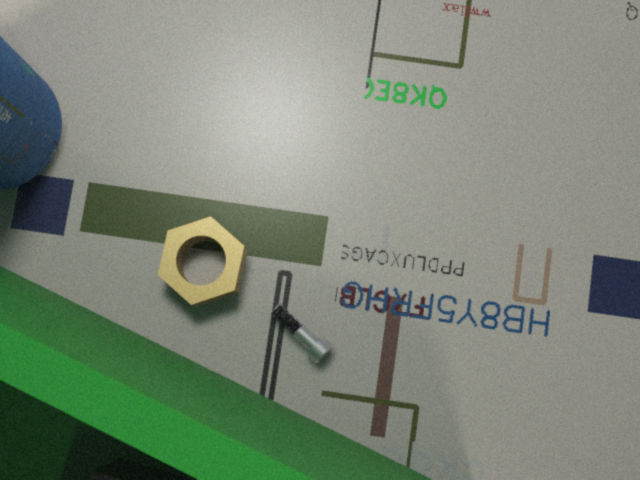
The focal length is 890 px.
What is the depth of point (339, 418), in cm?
44.7
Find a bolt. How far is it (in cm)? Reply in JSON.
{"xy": [303, 334], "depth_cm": 44.3}
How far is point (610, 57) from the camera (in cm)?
47.3
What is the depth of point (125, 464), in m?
0.427
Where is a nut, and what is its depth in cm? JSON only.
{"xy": [181, 246], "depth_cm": 44.1}
